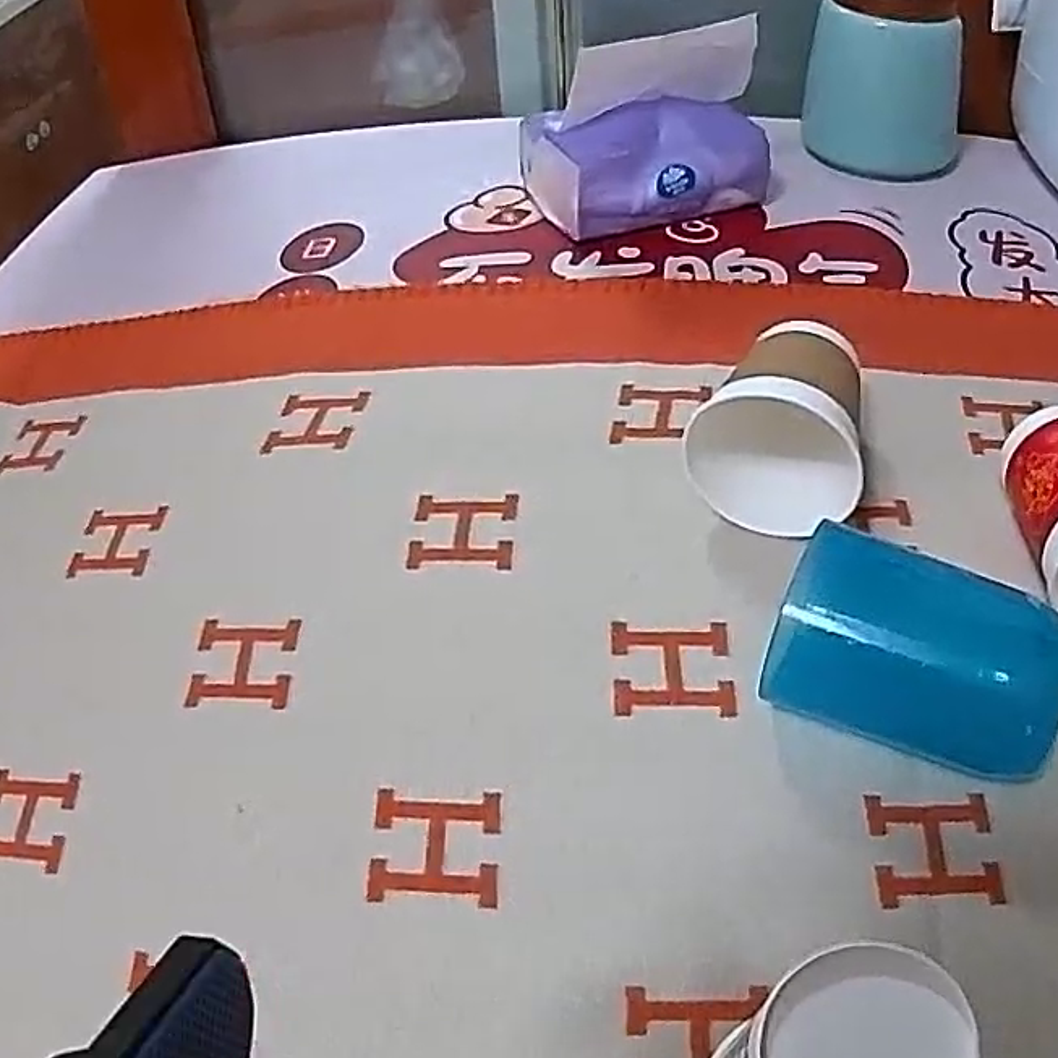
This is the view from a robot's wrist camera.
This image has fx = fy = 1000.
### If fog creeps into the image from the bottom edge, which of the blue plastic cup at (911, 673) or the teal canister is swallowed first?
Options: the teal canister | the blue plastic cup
the blue plastic cup

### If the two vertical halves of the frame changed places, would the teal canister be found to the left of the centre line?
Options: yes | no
yes

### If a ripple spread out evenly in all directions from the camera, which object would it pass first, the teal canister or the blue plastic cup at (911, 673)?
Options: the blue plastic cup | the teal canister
the blue plastic cup

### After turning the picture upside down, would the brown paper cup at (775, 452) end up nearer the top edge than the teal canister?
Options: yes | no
yes

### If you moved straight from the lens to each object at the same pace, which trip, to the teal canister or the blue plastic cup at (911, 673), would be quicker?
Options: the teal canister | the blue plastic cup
the blue plastic cup

